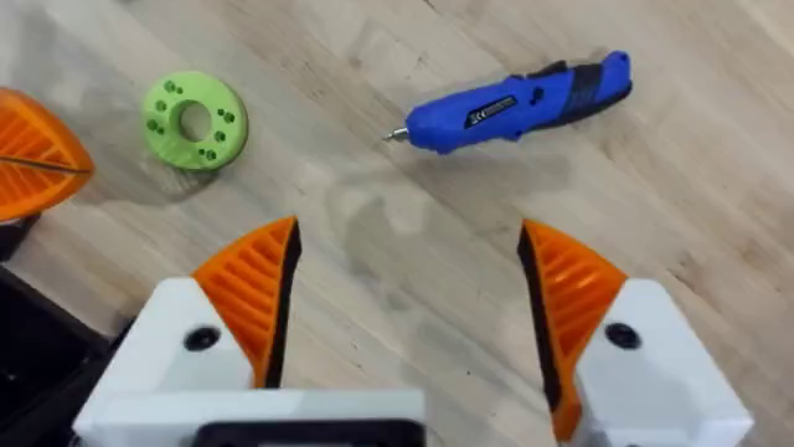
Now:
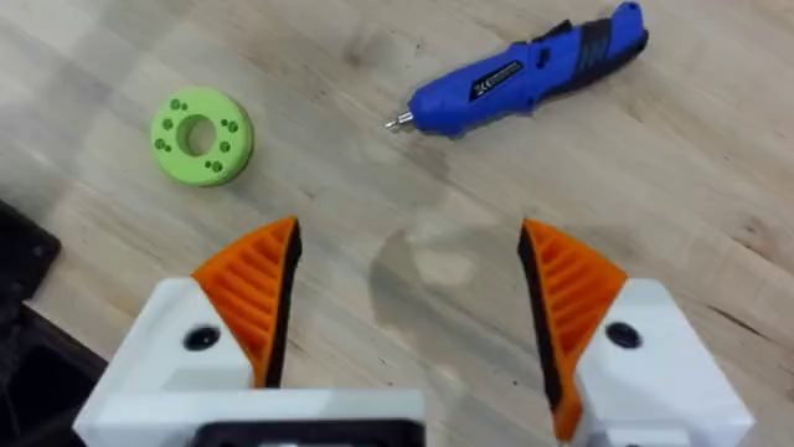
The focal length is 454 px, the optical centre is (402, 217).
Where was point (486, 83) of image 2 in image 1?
[482, 114]
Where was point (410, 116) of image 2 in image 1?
[405, 131]
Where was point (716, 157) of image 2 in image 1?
[668, 198]
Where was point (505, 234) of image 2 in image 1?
[477, 245]
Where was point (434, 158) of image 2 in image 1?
[422, 170]
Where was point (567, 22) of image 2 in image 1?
[562, 63]
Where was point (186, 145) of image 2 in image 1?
[180, 130]
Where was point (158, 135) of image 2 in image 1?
[150, 116]
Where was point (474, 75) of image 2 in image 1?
[471, 103]
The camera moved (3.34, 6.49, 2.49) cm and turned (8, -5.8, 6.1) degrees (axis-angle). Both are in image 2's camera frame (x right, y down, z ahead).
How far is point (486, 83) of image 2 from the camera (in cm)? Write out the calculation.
In image 1: (482, 114)
Lens distortion: small
With the camera's turn undone = (482, 114) rotated by (-8, 5.8, -6.1) degrees = (520, 167)
Parallax in y = 167 - 83 = 84 px
Pixels from centre = 167 - 217 = -50 px
Depth = (focal length × move down - pixels from centre × move ahead) / parallax = (454 × 6.49 - (-50) × 2.49) / 84 = (2946.46 - (-124.5)) / 84 = 3070.96 / 84 = 36.6 cm
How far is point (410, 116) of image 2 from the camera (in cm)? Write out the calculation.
In image 1: (405, 131)
Lens distortion: small
With the camera's turn undone = (405, 131) rotated by (-8, 5.8, -6.1) degrees = (445, 193)
Parallax in y = 193 - 116 = 77 px
Pixels from centre = 193 - 217 = -24 px
Depth = (focal length × move down - pixels from centre × move ahead) / parallax = (454 × 6.49 - (-24) × 2.49) / 77 = (2946.46 - (-59.76)) / 77 = 3006.22 / 77 = 39.0 cm
